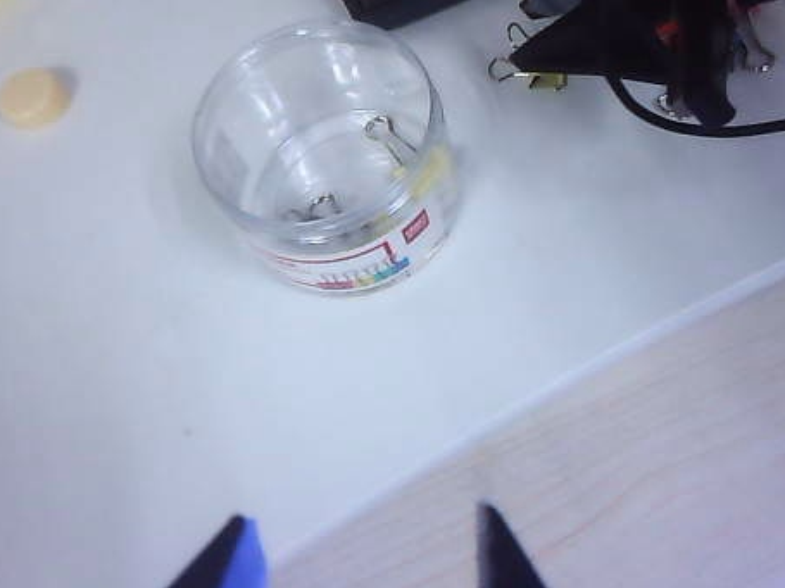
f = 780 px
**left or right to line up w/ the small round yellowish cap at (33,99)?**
left

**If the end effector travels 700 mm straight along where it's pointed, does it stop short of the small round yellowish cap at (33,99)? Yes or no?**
no

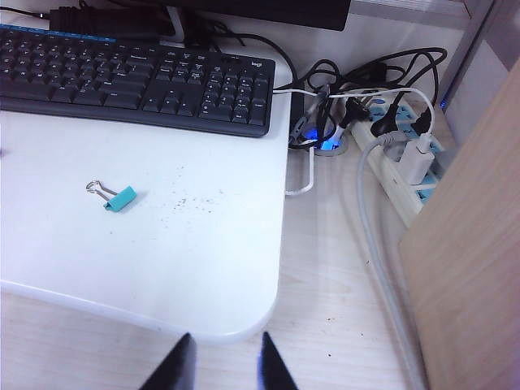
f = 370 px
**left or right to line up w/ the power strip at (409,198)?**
right

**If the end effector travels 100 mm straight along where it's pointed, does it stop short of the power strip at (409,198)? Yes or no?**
yes

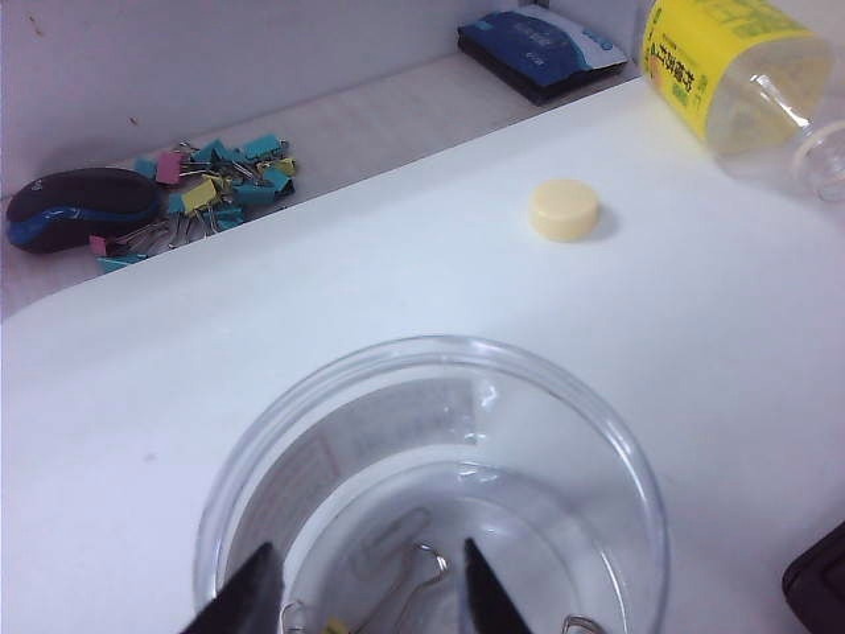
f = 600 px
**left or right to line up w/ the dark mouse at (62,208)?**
left

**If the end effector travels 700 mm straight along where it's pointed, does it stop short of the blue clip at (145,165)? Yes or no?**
no

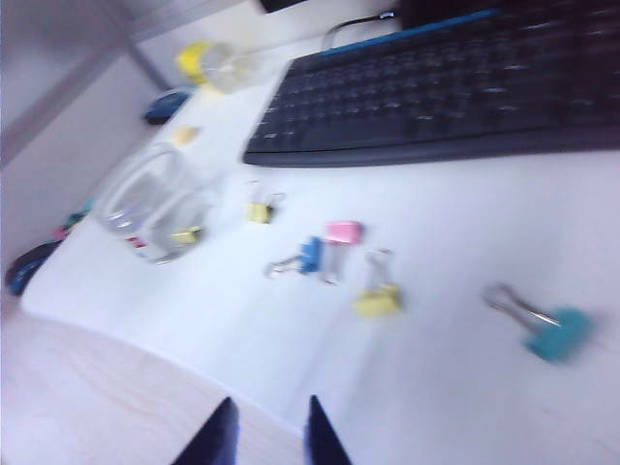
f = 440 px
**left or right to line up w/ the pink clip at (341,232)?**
right

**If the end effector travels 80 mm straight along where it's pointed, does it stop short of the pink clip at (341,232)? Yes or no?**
yes

